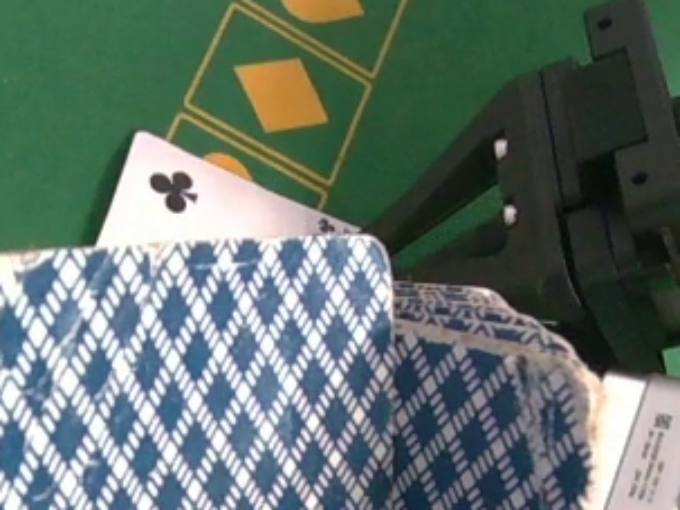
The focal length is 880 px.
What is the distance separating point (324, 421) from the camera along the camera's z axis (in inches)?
2.50

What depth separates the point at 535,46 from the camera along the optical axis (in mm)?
356

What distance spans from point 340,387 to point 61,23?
244mm

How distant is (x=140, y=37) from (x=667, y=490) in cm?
20.4

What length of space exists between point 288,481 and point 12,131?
8.93 inches

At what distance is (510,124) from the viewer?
23.8cm

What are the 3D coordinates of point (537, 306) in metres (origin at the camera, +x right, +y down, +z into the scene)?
(0.047, 0.013, 0.220)

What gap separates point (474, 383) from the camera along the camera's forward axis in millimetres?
63

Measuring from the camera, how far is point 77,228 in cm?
26.0

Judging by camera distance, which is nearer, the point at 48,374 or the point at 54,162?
the point at 48,374

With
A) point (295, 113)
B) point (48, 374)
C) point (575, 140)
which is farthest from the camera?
point (295, 113)

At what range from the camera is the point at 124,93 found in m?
0.279

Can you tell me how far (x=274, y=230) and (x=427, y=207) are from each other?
0.052 meters

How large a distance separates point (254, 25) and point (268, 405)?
10.33 inches

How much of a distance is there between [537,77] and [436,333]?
18.4 centimetres

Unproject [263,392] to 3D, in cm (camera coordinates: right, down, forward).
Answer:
(-0.5, 0.9, 5.9)

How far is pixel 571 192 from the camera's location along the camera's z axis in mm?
221

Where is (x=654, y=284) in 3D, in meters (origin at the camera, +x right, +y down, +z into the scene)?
(0.072, 0.007, 0.214)

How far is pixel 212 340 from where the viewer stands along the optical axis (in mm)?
56

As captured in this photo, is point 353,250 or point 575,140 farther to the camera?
point 575,140

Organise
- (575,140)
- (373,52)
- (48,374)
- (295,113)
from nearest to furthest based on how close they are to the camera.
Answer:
(48,374) < (575,140) < (295,113) < (373,52)

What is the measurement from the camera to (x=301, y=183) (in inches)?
11.67
